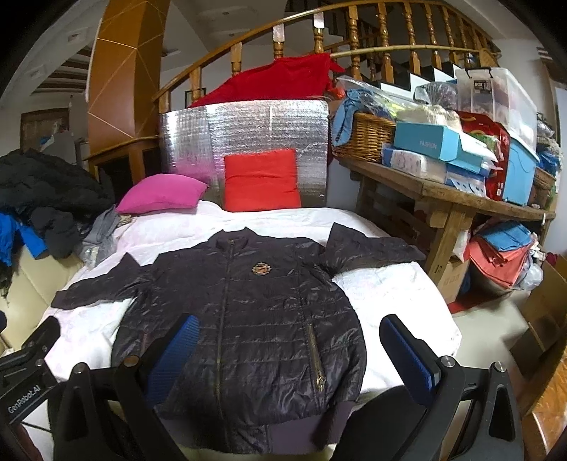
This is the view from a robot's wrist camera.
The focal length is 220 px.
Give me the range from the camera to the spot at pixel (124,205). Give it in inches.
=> 28.7 in or so.
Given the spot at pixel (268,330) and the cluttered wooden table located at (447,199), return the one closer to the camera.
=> Closer: the spot at pixel (268,330)
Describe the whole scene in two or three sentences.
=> A black zip-up jacket is spread out on a white-covered surface, with a pink cushion and a red cushion behind it. To the right, a wooden table is piled with boxes, a basket and other items, and a wooden railing runs along the top of the scene. Black and blue gripper fingers reach in from the bottom corners.
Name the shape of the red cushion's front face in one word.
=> Square
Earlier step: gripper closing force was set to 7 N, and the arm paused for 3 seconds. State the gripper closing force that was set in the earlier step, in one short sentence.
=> The gripper closing force was set to 7 N.
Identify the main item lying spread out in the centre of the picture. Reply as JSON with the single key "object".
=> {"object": "black jacket"}
